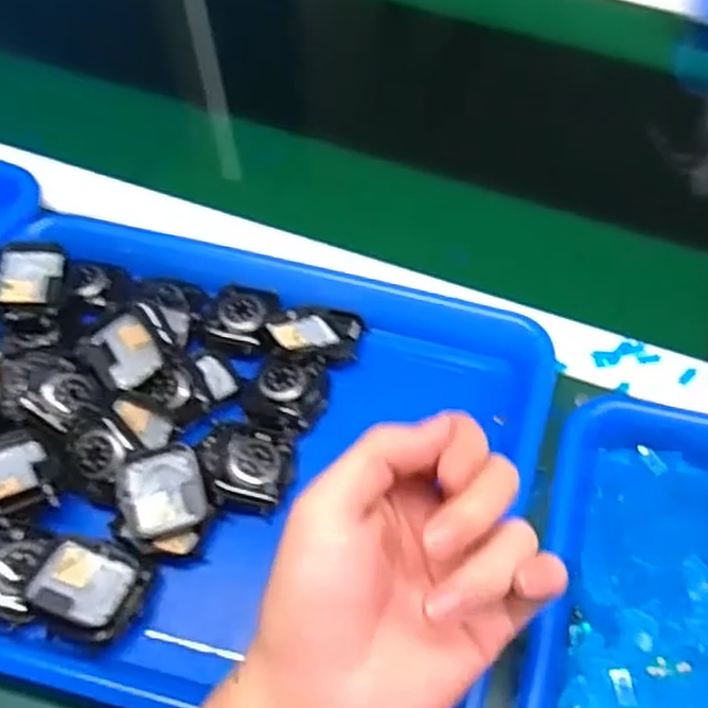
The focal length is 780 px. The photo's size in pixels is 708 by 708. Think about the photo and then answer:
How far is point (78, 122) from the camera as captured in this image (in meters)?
0.90

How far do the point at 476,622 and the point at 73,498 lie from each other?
223 mm

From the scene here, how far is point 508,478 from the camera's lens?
0.910ft

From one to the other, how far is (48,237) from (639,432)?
36.3 cm

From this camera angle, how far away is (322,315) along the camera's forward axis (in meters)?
0.46

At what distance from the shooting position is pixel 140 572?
1.261 ft

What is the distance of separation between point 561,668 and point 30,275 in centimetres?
36.4

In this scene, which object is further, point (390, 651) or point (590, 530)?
point (590, 530)

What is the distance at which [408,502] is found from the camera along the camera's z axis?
29.5 cm

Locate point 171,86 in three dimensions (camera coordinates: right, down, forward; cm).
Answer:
(-20.9, -31.7, 97.1)

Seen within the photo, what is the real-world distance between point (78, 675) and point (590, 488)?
25.6 cm

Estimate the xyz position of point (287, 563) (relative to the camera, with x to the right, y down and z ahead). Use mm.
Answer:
(-20, 69, 262)

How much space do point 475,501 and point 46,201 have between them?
1.229 ft

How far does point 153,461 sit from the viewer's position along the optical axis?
0.41m

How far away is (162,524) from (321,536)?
16.2 cm

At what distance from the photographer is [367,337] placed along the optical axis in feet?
1.52

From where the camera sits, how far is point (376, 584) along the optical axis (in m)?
0.27

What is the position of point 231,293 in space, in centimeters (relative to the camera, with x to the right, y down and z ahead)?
(-6.7, -3.5, 46.8)

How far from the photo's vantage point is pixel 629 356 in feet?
1.48
